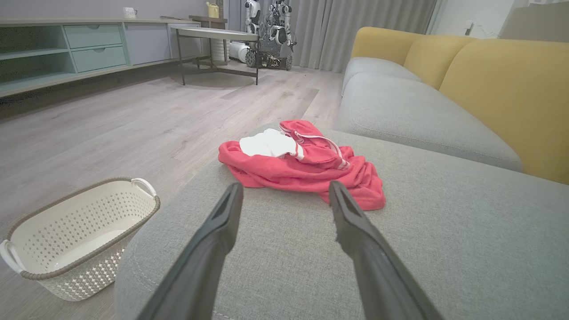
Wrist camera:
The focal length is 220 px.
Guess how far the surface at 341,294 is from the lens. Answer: roughly 21.8 cm
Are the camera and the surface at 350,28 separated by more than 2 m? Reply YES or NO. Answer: YES
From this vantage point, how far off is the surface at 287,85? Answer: roughly 244.6 cm
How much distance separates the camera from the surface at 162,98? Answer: roughly 166.6 cm
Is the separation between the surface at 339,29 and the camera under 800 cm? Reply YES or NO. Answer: YES
